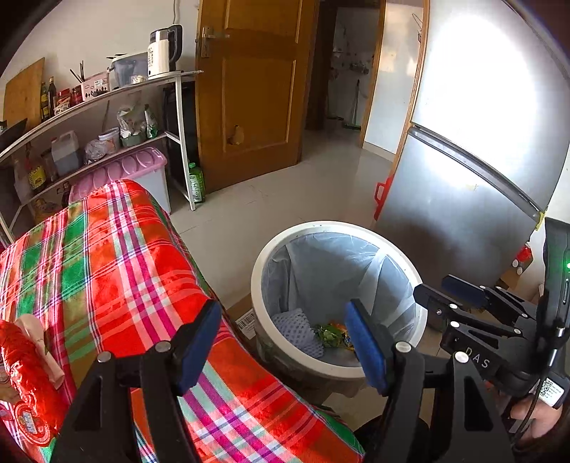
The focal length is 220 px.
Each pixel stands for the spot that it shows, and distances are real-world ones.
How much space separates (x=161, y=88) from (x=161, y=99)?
0.257ft

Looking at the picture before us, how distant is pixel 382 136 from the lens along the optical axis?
2015 mm

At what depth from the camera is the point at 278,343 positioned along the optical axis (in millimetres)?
206

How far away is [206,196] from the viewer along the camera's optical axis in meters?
1.231

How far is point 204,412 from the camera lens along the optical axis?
11.7 cm

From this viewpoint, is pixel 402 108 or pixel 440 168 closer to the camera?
pixel 440 168

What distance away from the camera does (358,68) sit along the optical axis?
7.988 feet

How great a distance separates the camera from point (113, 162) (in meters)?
0.861

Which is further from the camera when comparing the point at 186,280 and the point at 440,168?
the point at 440,168

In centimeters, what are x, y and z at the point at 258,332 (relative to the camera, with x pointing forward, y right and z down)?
(23.2, -2.6, 9.8)

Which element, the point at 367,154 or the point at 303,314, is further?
the point at 367,154

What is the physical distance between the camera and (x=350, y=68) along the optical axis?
239.9cm

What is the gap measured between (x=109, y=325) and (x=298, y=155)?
1670 mm

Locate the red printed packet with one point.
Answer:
(27, 377)

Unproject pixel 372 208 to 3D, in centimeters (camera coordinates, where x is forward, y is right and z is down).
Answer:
(132.1, 58.8, -24.0)

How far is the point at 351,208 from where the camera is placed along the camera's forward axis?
4.206 ft

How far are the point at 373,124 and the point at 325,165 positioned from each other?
38.41 inches

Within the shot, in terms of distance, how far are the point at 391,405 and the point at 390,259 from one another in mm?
315
